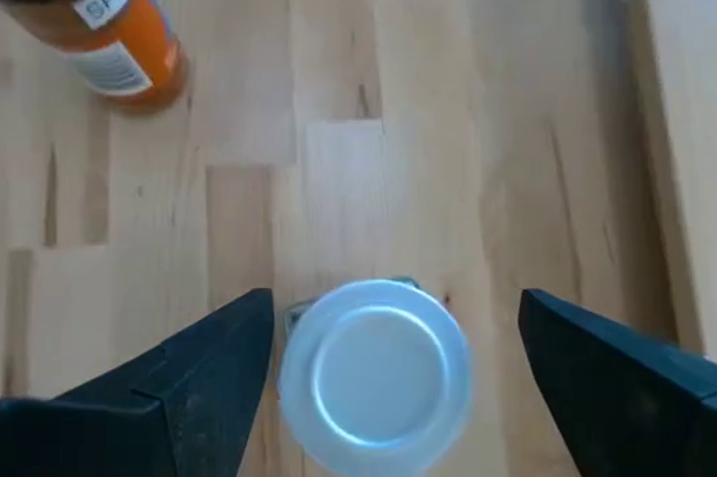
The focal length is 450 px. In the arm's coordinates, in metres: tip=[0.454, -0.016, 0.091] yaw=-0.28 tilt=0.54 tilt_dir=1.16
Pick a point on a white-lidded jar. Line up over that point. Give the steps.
White-lidded jar: pixel (374, 375)
Going straight down, the gripper lands at: (399, 307)
Gap right in the image ≈ -0.007 m
Gap up in the image ≈ -0.015 m
Image right, in the arm's axes = (cos(yaw), sin(yaw)) = (cos(-0.28), sin(-0.28)) = (0.961, -0.276)
Image up, in the arm's axes = (-sin(yaw), cos(yaw)) = (0.276, 0.961)
Move = gap right × image right + gap up × image up = -0.007 × (0.961, -0.276) + (-0.015) × (0.276, 0.961) = (-0.011, -0.012) m
Target = tip + move = (0.454, -0.016) + (-0.011, -0.012) = (0.443, -0.028) m
Distance to move = √((-0.011)² + (-0.012)²) = 0.016 m
Lined up to begin with (within 0.02 m)? 0.016 < 0.02, so yes
